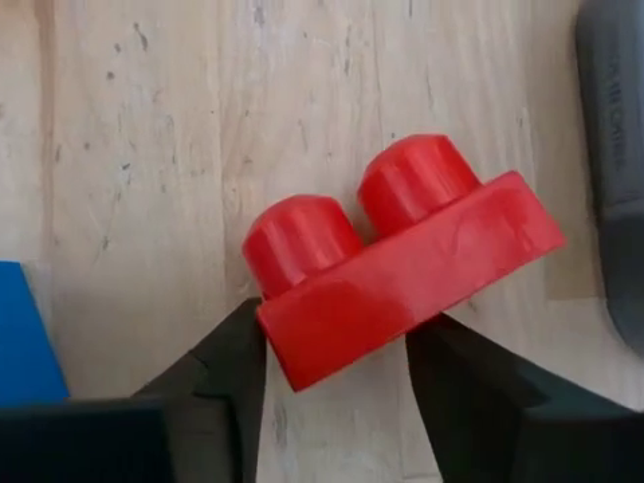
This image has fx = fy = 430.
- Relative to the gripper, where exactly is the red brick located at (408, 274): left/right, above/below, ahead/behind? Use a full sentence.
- The hand-frame displacement from the fingertips to the red brick located at (408, 274) is 10 millimetres to the right, 22 millimetres up and 22 millimetres back.
